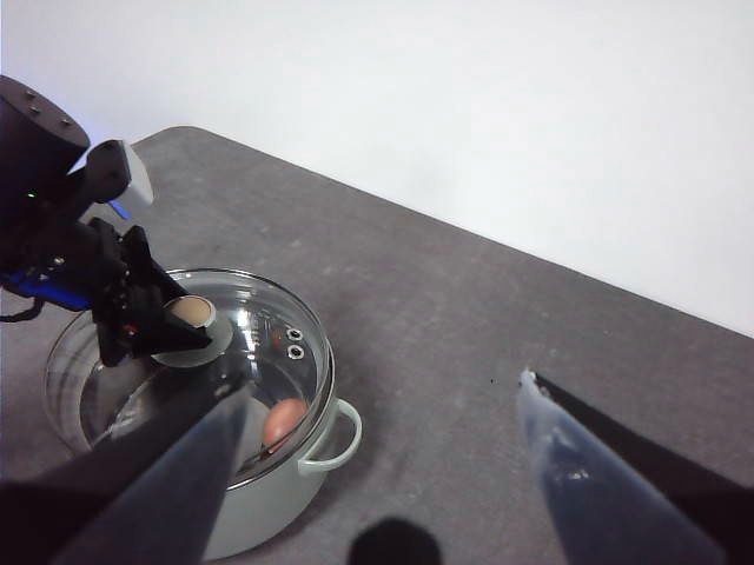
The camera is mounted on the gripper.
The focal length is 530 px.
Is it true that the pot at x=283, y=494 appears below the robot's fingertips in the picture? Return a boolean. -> true
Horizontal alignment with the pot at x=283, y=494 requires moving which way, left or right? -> left
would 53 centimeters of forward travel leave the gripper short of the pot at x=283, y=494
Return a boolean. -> false
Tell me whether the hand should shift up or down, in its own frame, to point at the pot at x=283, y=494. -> down
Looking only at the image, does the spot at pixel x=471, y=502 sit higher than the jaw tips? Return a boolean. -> false
